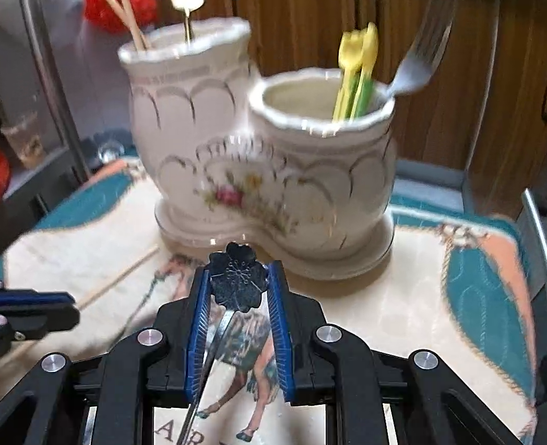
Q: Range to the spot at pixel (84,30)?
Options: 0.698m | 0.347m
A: 0.698m
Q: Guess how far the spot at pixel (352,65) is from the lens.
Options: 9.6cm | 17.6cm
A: 17.6cm
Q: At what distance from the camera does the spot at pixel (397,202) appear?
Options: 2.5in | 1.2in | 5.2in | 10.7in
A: 10.7in
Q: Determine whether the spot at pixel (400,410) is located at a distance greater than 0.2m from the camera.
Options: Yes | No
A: No
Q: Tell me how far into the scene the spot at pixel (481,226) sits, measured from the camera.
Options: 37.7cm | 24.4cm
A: 24.4cm
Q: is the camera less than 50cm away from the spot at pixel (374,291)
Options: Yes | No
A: Yes
